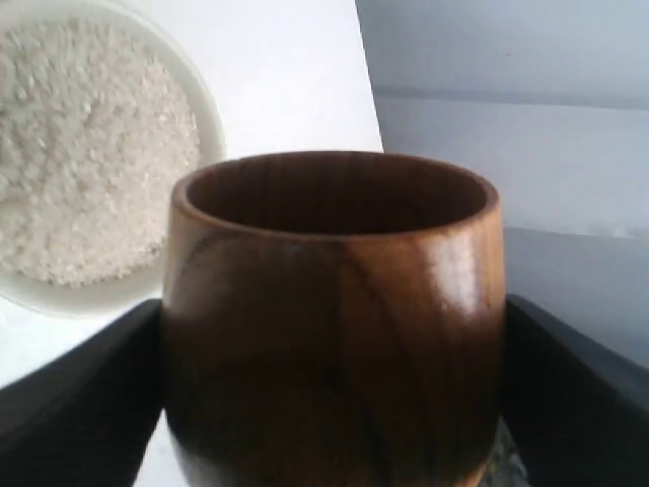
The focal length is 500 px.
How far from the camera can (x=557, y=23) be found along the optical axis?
0.52 meters

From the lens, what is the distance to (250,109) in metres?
0.35

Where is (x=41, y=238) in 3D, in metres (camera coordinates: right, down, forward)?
(-0.115, 0.006, 0.205)

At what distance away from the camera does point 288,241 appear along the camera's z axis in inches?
2.99

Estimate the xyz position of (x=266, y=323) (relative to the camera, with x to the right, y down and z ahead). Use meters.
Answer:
(-0.009, 0.016, 0.078)

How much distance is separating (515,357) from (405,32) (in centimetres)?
55.4

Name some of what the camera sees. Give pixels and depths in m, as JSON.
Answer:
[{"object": "wooden cup", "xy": [335, 305], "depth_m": 0.076}]

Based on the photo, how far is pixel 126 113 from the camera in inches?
8.65

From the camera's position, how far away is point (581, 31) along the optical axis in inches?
20.08

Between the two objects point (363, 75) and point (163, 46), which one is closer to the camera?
point (163, 46)

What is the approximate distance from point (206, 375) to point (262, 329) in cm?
1.5

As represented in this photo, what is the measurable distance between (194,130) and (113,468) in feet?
0.61

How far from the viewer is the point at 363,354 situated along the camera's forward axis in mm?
77

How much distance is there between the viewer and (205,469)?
8.9 cm

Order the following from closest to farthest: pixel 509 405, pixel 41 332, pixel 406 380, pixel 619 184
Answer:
pixel 406 380 < pixel 509 405 < pixel 41 332 < pixel 619 184

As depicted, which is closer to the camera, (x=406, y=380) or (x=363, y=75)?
(x=406, y=380)

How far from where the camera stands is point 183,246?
89mm

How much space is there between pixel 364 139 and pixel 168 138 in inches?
10.26
